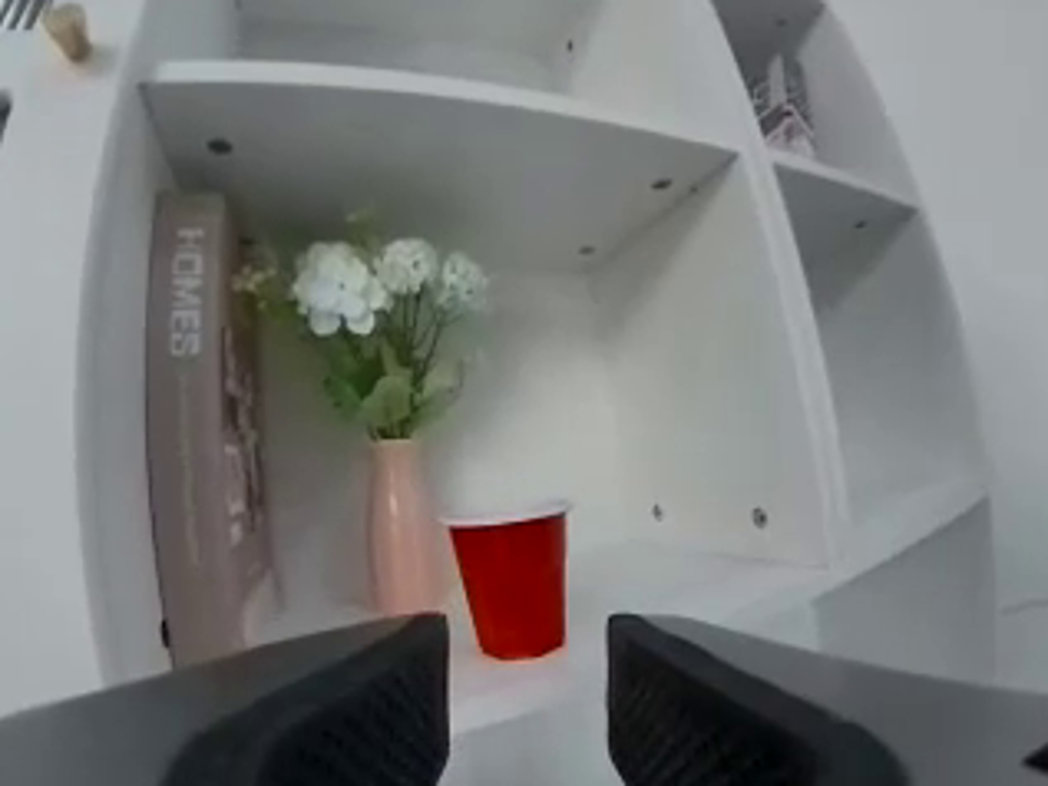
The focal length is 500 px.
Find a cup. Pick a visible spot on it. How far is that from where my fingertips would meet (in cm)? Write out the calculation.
Where the fingertips would meet: at (553, 603), depth ≈ 11.0 cm
Cup: at (510, 579), depth ≈ 24.0 cm
Ahead = object depth − fingertip depth = 24.0 − 11.0 = 13.0 cm
Right of the fingertips ≈ -1.2 cm
Down from the fingertips ≈ 5.0 cm
Total distance = √(ahead² + right² + down²) = √(13.0² + (-1.2)² + 5.0²) = 14.0 cm
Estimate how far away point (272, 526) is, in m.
0.383
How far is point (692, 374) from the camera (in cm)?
40.8
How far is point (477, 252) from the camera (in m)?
0.463
